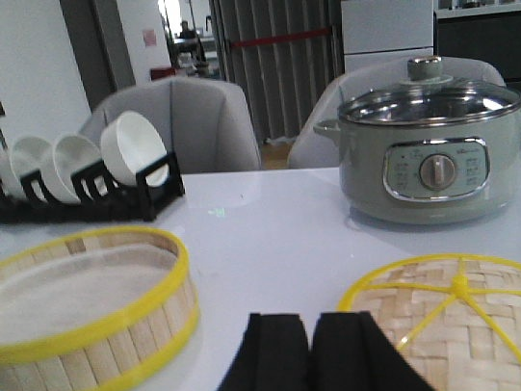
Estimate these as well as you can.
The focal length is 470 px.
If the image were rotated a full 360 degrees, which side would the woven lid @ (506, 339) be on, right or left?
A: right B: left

A

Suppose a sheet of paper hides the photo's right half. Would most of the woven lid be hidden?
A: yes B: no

A

